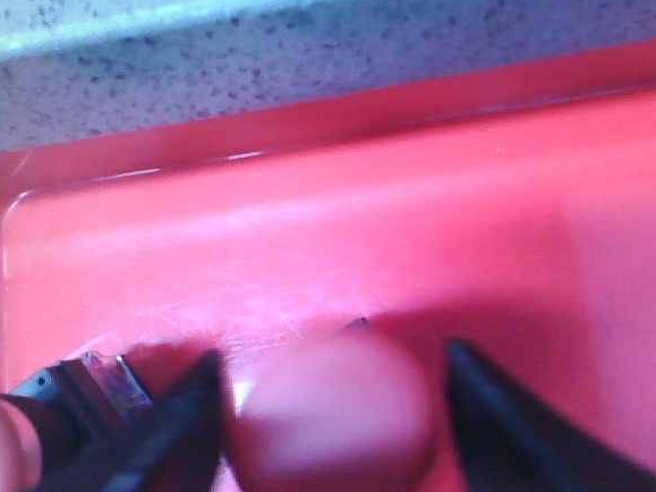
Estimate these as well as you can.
Q: For this image, determine the depth of the spot at pixel (318, 263).
A: 17.6 cm
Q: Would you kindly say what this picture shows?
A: It shows a close-up of a red tray on a pale speckled surface, with a blurry rounded pinkish-red object and dark shapes at the bottom.
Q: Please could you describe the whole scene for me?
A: A shiny, scratched red surface with a raised rim fills most of the view, and a pale surface with dark speckles lies beyond it. Near the bottom there is a blurry, rounded pinkish-red object between dark shapes. A small dark part with a shiny face can be seen at the lower left.
Q: Camera distance of the point at (332, 422)?
A: 9.3 cm
Q: I'd like the distance from the camera to the spot at pixel (249, 186).
A: 18.2 cm
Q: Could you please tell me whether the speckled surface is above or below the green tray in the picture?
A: Above it, but the tray is red.
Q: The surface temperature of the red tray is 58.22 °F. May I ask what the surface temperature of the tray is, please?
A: 58.22 °F.
